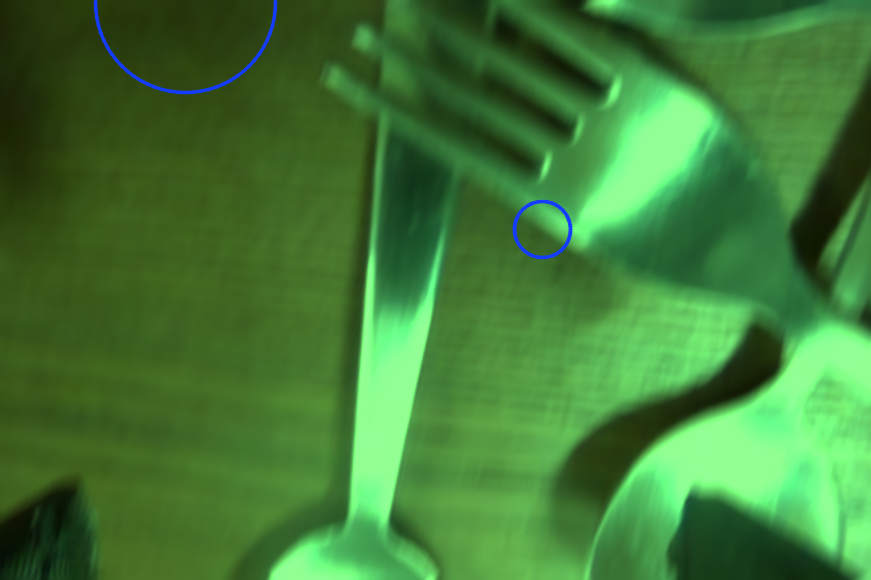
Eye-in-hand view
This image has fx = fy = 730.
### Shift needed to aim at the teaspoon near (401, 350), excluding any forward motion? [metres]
right by 0.003, up by 0.007

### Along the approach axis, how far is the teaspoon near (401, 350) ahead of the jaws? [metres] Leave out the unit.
0.032

